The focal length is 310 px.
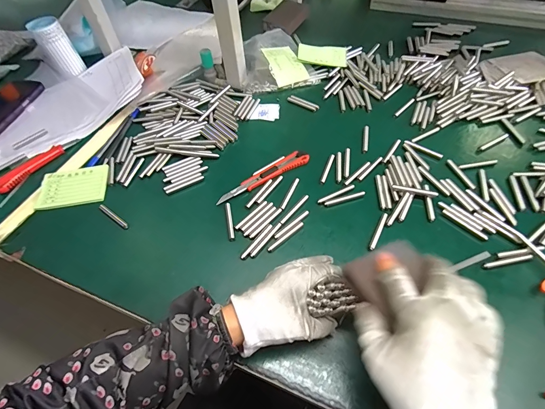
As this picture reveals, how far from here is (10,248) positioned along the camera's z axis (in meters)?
0.417

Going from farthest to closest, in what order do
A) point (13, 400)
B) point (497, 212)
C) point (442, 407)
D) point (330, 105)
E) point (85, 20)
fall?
1. point (85, 20)
2. point (330, 105)
3. point (497, 212)
4. point (13, 400)
5. point (442, 407)

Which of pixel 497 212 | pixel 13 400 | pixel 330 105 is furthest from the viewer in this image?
pixel 330 105

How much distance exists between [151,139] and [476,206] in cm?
49.5

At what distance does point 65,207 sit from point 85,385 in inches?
11.57

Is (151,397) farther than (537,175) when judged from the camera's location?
No

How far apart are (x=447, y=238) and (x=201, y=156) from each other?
36.8 centimetres

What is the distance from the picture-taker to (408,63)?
62.4 cm

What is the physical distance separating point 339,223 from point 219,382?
0.232m

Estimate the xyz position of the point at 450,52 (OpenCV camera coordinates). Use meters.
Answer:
(0.367, -0.315, 0.646)

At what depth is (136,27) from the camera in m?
0.788

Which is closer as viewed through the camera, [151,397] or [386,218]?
[151,397]

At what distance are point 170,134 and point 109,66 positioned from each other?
280mm

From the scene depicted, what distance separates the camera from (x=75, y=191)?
472mm

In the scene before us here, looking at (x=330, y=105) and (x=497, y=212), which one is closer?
(x=497, y=212)

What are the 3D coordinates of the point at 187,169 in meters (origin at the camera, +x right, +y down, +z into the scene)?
(-0.130, -0.055, 0.480)

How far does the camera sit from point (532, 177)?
1.455ft

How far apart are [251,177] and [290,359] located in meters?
0.248

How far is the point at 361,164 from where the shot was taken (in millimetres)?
470

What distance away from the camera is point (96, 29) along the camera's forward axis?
64.0cm

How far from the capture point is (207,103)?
0.575 m

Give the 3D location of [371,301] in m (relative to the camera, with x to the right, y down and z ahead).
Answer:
(0.088, 0.086, 0.278)

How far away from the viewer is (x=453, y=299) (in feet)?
0.799
